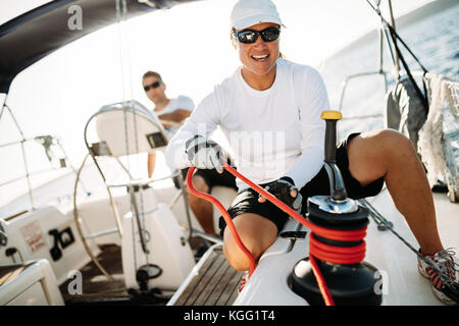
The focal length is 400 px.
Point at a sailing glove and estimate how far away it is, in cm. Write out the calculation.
Position in the image: (285, 193)
Edge pixels: (268, 184), (302, 201)
Size in pixels = sqrt((302 - 268)^2 + (201 - 184)^2) = 38 px
Actual size: about 9.0 cm
Distance from the camera = focal length * actual size / size in pixels = 400 * 9.0 / 38 = 94.7 cm
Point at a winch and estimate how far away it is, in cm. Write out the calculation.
Position in the image: (337, 241)
Edge pixels: (330, 111), (339, 303)
Size in pixels = sqrt((339 - 330)^2 + (303 - 111)^2) = 192 px
Actual size: about 37.7 cm
Distance from the camera = focal length * actual size / size in pixels = 400 * 37.7 / 192 = 78.5 cm
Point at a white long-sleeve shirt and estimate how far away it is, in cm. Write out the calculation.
Position in the image: (263, 124)
Edge pixels: (171, 139), (326, 108)
Size in pixels = sqrt((326 - 171)^2 + (139 - 108)^2) = 158 px
Actual size: about 51.1 cm
Distance from the camera = focal length * actual size / size in pixels = 400 * 51.1 / 158 = 129.4 cm
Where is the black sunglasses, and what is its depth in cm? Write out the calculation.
Position in the image: (255, 34)
Edge pixels: (235, 37), (279, 33)
Size in pixels = sqrt((279 - 235)^2 + (37 - 33)^2) = 44 px
Actual size: about 13.7 cm
Distance from the camera = focal length * actual size / size in pixels = 400 * 13.7 / 44 = 124.5 cm
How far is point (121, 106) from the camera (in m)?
1.596
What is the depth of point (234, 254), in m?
1.099
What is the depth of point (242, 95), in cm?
133.4
